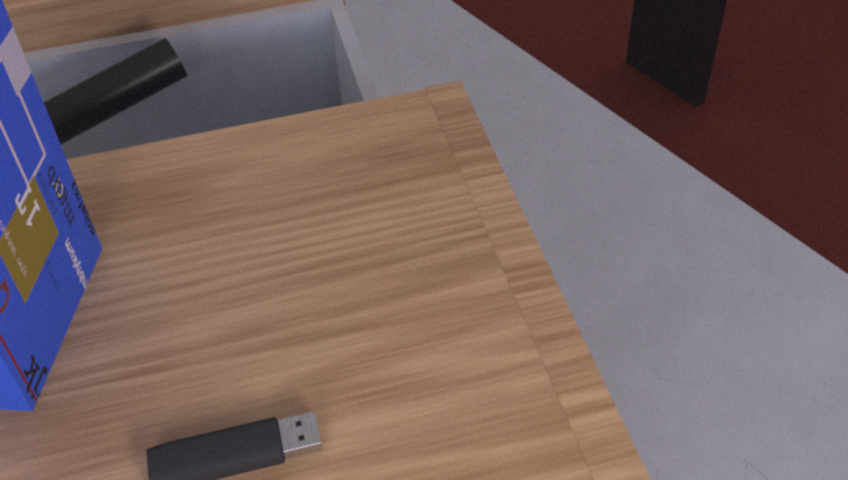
**Estimate depth: the spot at column 254, row 276. Answer in cm. A rough figure will do. Number only.**
36

**What's the z-distance of the spot at column 721, row 320 from the camera (cm)? A rough figure will do. Number only.**
79

**Tell me how far into the scene the spot at column 290, row 106 sits, measured from the camera. Answer in cm. A rough figure will do. Number only.**
60

**So how far away from us is the plug at pixel column 235, row 449 in this picture (cm)? A rough figure will do. Number only.**
30

**Where along the depth axis is the spot at column 333, row 193, counting from the camera (cm)? A rough figure will do. Number only.**
39

